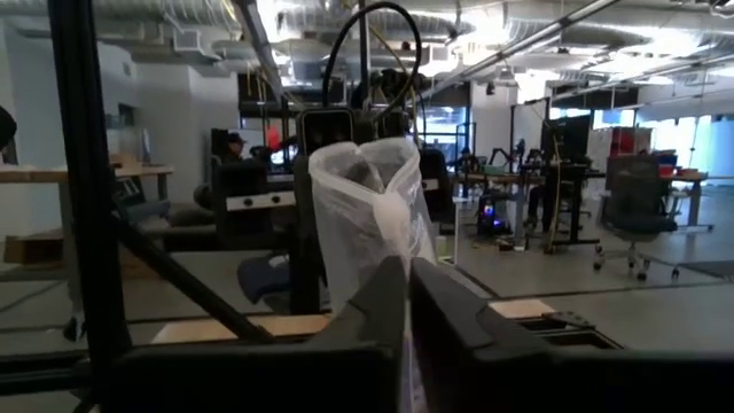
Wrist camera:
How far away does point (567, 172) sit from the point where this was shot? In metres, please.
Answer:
About 3.91 m from the camera.
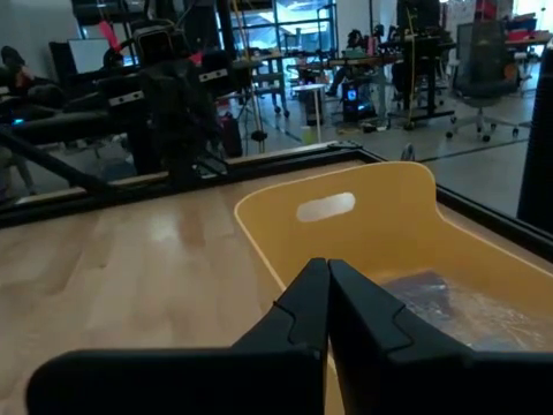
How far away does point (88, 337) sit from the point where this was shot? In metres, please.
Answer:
About 0.37 m from the camera.
